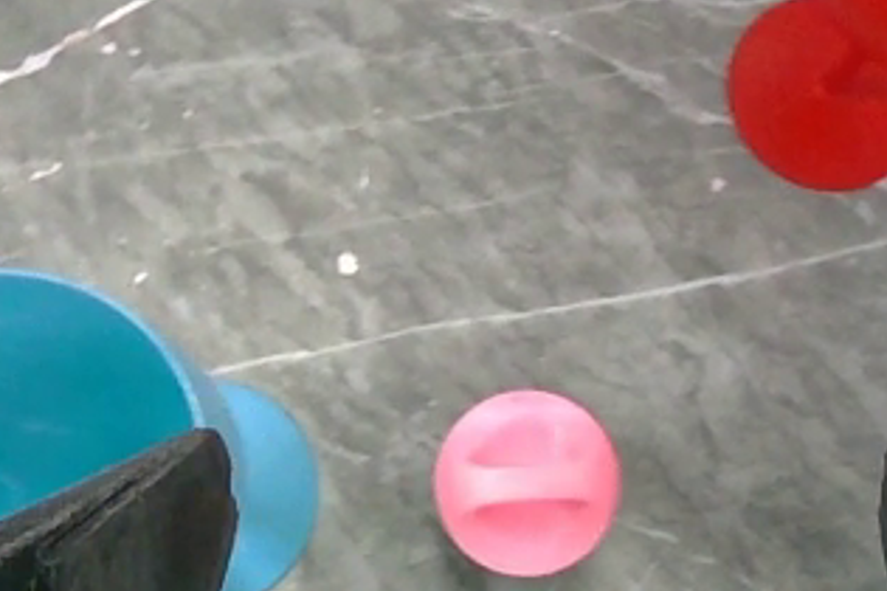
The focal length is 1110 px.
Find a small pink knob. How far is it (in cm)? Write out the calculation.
Location: (525, 471)
Opposite edges: (435, 484), (618, 484)
Size in pixels = 618 − 435 = 183 px
Physical size ≈ 4.0 cm
Distance from the camera = focal length × physical size ÷ size in pixels = 1110 × 4.0 ÷ 183 = 24.3 cm
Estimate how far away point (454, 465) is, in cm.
24.3
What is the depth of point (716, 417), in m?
0.379
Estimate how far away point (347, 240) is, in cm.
37.6
